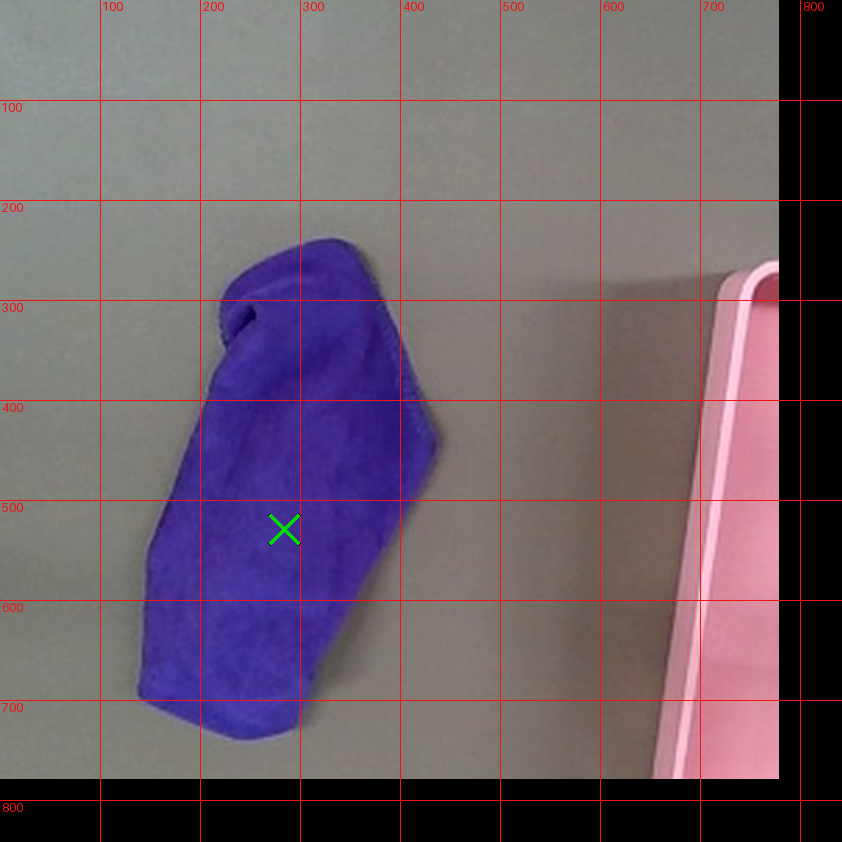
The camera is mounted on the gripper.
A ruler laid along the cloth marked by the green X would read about 10 inches.
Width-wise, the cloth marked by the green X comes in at 4 inches.
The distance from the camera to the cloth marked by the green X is 20 inches.
